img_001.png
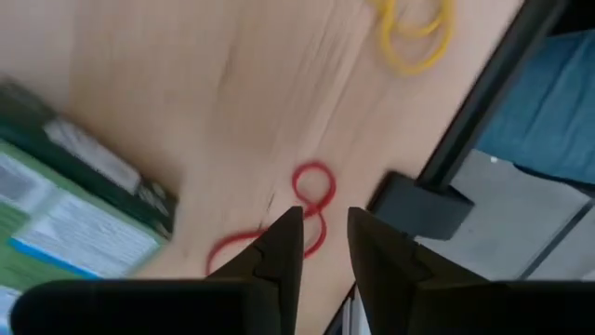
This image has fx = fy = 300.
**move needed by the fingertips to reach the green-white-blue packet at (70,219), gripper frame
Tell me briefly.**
To get to the green-white-blue packet at (70,219): 8 cm left, 1 cm up and 1 cm back.

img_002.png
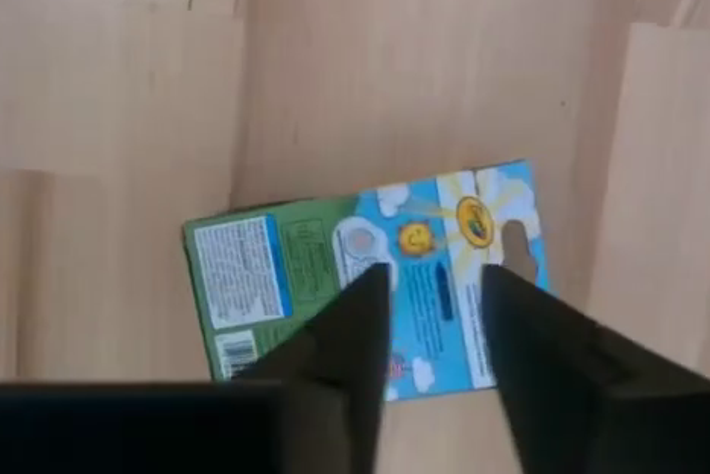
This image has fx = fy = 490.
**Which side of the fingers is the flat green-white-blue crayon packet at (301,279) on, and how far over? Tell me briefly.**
4 cm left, more or less.

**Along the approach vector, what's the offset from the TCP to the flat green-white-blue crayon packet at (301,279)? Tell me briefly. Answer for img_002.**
That'd be 4 cm.

